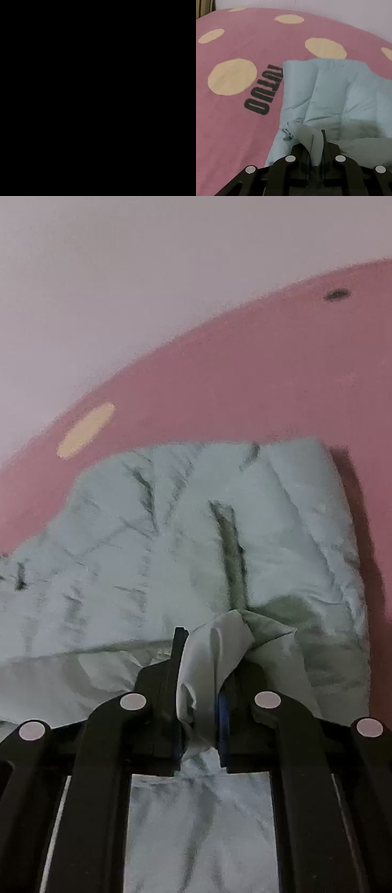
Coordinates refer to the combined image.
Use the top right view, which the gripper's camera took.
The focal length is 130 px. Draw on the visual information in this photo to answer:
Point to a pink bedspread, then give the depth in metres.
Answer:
(212, 134), 0.156 metres

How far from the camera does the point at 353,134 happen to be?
0.528 feet

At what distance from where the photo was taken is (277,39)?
0.325 metres

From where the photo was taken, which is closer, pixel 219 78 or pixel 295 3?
pixel 219 78

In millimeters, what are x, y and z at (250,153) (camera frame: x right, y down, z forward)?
(-58, 69, 147)

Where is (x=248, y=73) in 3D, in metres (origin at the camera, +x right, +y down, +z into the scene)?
(-0.090, -0.046, 0.235)

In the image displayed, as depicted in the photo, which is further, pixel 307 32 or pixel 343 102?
pixel 307 32

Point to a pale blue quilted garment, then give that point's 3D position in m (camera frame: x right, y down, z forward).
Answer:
(357, 101), at (0.109, 0.005, 0.201)

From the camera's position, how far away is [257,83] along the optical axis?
220 millimetres

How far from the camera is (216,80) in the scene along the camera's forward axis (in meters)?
0.227

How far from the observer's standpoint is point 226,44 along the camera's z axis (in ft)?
1.026

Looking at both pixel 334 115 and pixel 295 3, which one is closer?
pixel 334 115

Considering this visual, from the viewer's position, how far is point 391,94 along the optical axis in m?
0.224

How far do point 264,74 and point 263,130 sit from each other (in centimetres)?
11.2

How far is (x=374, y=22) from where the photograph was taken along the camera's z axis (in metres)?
0.420

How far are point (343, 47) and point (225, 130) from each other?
34.5cm

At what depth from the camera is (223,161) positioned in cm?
13.5

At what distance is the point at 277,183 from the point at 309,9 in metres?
0.650

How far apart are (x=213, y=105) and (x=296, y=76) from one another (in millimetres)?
154
